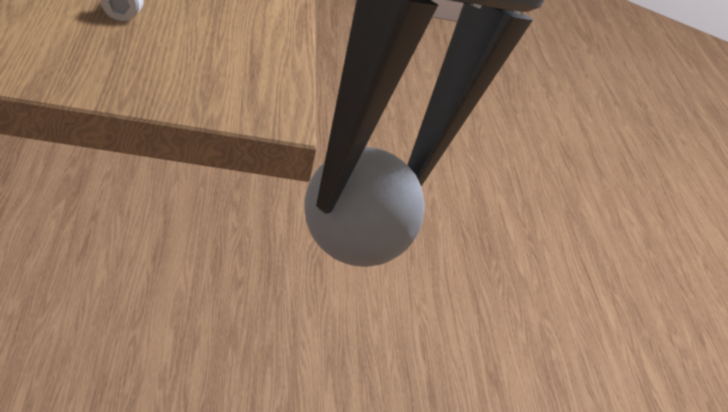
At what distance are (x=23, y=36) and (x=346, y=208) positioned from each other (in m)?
0.436

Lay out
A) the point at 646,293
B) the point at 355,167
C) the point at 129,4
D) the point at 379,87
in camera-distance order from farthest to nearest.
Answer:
the point at 646,293 > the point at 129,4 > the point at 355,167 > the point at 379,87

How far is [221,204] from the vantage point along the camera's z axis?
2060mm

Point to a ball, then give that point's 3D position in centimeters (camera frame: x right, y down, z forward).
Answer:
(368, 211), at (0.2, 0.2, 49.3)

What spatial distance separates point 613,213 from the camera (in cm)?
234.5

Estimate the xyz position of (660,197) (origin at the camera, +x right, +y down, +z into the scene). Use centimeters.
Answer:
(66.0, -1.8, 245.2)

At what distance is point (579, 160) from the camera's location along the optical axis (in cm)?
252.5

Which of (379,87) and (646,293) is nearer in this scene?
(379,87)

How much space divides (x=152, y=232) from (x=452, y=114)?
58.20 inches

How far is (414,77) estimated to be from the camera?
2733 mm

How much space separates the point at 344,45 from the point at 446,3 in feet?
1.378

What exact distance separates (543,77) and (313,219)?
97.35 inches

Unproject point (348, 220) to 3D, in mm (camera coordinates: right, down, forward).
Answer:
(-7, 6, 494)

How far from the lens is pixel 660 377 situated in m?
1.881

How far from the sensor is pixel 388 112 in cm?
253.9

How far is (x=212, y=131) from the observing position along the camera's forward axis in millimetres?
765

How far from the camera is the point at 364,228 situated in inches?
19.47
